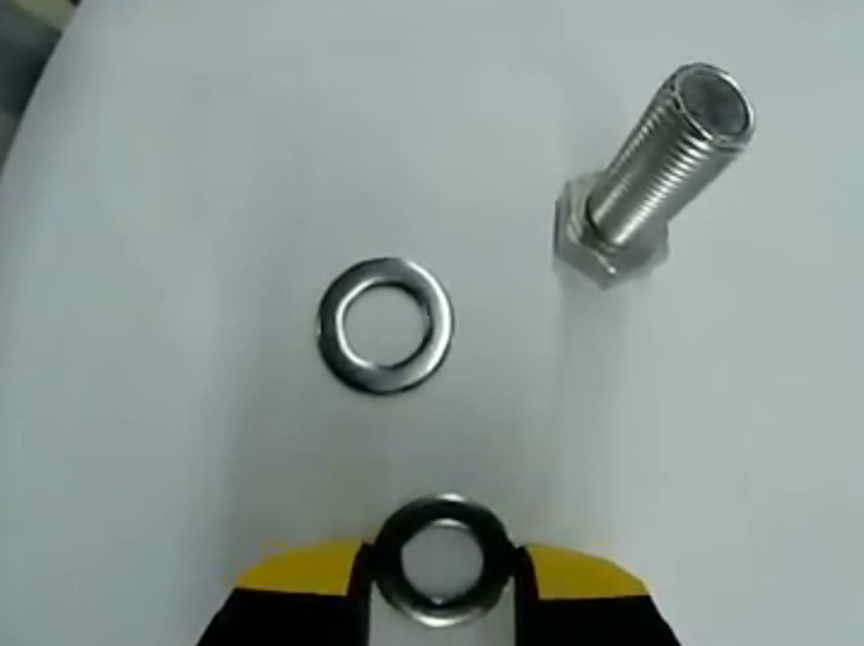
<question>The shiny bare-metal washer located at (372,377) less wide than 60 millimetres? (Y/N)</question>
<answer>Y</answer>
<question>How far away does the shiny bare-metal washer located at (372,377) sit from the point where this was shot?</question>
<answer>130 millimetres</answer>
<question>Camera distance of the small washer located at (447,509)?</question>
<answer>123 millimetres</answer>
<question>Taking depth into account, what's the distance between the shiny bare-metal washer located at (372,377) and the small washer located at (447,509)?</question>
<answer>39 millimetres</answer>
